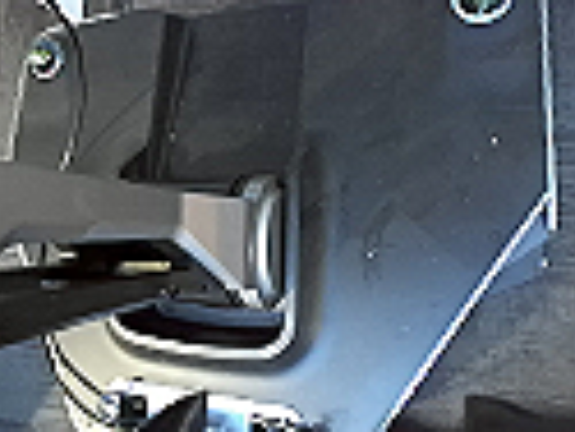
Between the surface at (310, 126) and the surface at (558, 337), how far is it (cm)? Format: JSON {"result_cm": 50.5}
Let me know the depth of the surface at (558, 337). I need it in cm. Format: JSON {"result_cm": 60.9}
Can you measure the surface at (62, 126) to the surface at (347, 103) (cm)? Format: JSON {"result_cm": 37.9}
Is the camera more than 20 centimeters away from the surface at (223, 176)? Format: JSON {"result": true}
